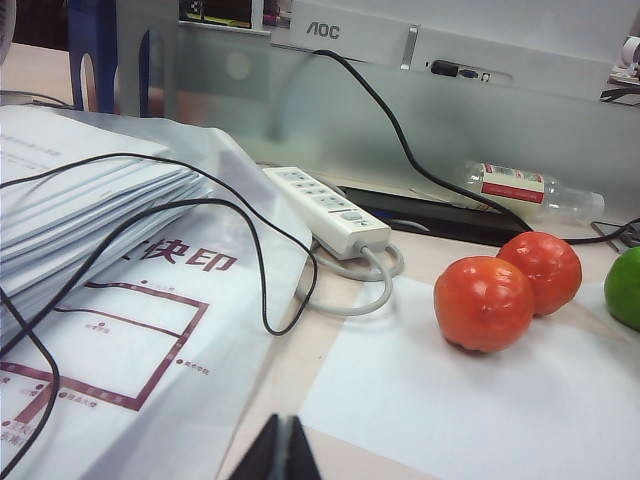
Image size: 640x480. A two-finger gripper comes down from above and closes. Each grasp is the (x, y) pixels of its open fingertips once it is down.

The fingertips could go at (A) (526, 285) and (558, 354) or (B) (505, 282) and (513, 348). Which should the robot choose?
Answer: B

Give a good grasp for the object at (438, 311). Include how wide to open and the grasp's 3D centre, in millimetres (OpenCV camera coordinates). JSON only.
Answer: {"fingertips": [[435, 274], [530, 334]], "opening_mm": 87, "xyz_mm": [119, 48, 359]}

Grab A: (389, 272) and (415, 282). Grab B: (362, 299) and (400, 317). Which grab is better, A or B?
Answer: B

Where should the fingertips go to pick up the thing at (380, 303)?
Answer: [[366, 295], [401, 303]]

